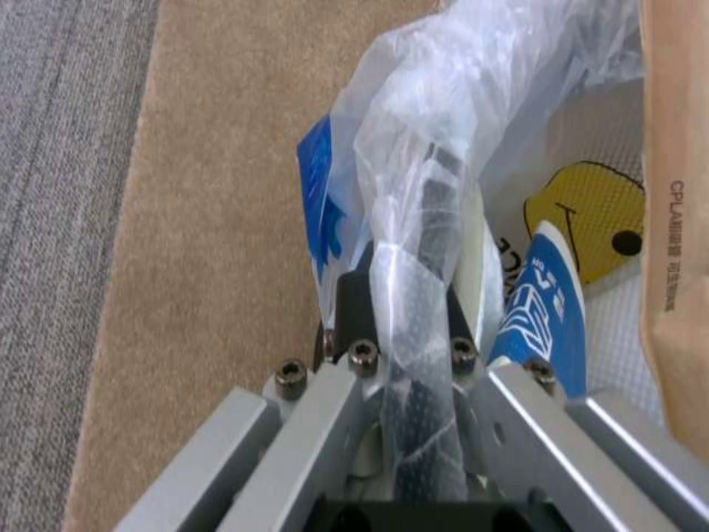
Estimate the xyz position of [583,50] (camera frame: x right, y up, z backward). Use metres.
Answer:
(0.088, 0.063, -0.137)

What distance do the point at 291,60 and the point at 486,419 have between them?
19.12 inches

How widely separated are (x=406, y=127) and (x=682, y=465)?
0.289ft

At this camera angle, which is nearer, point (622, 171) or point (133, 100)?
point (622, 171)

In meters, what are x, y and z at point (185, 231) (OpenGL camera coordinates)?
(-0.186, 0.031, -0.397)

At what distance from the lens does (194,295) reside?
379 mm

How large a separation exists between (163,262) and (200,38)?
0.244 m

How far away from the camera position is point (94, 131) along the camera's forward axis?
1.364 feet

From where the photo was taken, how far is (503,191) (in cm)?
20.1

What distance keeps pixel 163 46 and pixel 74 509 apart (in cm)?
40.3

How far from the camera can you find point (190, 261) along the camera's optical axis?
0.389 meters

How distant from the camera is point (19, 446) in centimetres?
31.9

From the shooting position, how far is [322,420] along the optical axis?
0.075 meters

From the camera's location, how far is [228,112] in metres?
0.451

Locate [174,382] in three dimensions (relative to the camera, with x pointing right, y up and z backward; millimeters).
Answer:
(-176, -84, -352)

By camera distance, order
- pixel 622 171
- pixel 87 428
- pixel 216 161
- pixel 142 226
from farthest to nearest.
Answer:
1. pixel 216 161
2. pixel 142 226
3. pixel 87 428
4. pixel 622 171

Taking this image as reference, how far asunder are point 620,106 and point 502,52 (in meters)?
0.076

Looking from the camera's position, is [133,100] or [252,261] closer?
[252,261]

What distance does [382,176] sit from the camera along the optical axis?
114mm

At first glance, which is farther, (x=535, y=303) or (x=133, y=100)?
(x=133, y=100)

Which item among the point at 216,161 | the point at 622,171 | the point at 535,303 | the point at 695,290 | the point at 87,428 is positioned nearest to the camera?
the point at 695,290

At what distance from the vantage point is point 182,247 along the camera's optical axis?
39.2 cm

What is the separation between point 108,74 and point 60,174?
0.114 metres
